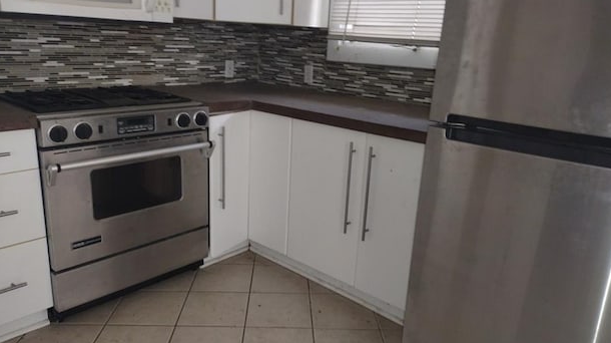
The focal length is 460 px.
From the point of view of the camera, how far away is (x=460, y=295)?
1404 millimetres

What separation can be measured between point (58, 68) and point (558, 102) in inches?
82.1

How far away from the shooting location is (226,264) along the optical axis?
2412 mm

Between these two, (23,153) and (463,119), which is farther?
(23,153)

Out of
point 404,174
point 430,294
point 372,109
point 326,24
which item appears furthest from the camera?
point 326,24

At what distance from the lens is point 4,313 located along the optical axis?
1660 mm

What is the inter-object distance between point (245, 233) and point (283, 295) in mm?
457

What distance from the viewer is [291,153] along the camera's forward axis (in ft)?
7.06

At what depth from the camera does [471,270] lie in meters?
1.36

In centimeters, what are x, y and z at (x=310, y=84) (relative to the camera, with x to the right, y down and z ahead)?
(3, -53, 277)

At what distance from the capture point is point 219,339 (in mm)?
1823

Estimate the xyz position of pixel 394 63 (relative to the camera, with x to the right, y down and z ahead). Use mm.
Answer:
(458, -556, 2356)

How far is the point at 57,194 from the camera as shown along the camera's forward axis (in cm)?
168

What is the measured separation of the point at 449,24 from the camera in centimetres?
127

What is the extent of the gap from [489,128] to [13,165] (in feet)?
5.11

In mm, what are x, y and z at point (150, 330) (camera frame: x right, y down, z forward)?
(-632, 648, 1852)

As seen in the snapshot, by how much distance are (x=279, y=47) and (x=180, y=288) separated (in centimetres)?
158

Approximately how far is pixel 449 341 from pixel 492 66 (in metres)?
0.86

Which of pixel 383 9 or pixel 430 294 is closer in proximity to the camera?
pixel 430 294

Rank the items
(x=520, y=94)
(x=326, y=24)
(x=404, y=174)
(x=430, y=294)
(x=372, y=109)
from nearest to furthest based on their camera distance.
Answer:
(x=520, y=94) < (x=430, y=294) < (x=404, y=174) < (x=372, y=109) < (x=326, y=24)

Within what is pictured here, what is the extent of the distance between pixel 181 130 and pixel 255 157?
0.45 m

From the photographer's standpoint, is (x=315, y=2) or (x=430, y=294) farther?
(x=315, y=2)

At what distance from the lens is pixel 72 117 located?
5.46 feet
